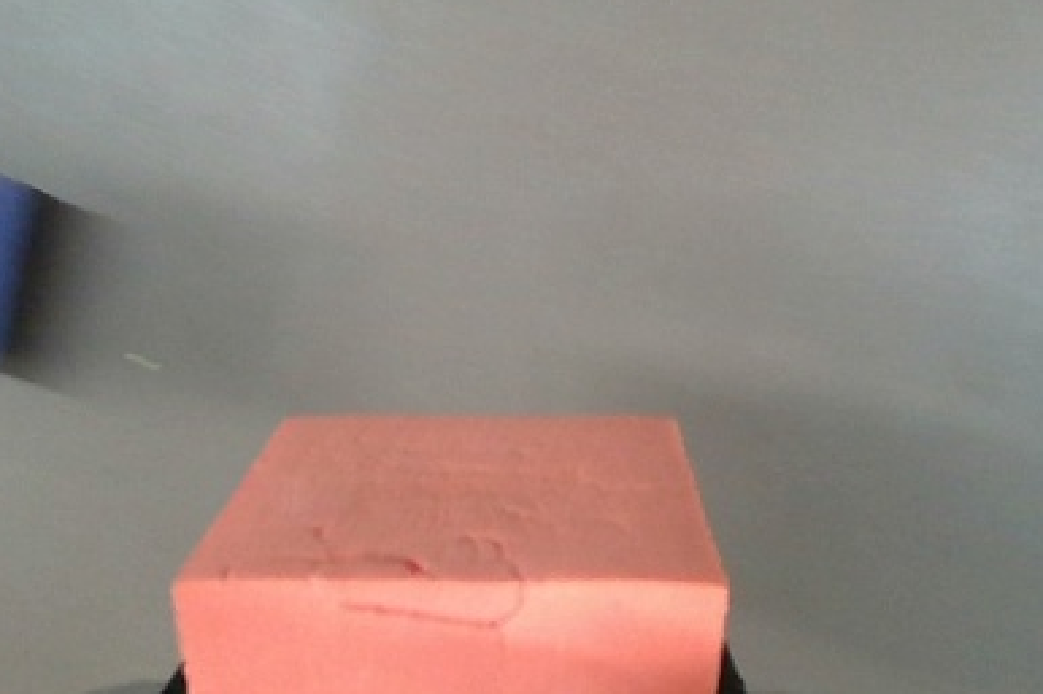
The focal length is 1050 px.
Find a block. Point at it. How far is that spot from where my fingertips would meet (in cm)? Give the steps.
Where the fingertips would meet: at (472, 672), depth: about 16.4 cm
Block: at (449, 622), depth: about 11.7 cm
Ahead = object depth - fingertip depth = 11.7 - 16.4 = -4.7 cm
Right of the fingertips: about 0.0 cm
Down from the fingertips: about -2.4 cm
Distance = sqrt(ahead^2 + right^2 + down^2) = sqrt((-4.7)^2 + 0.0^2 + (-2.4)^2) = 5.3 cm
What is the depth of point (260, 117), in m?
0.33
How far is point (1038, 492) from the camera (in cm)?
33.3
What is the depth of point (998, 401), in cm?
33.0
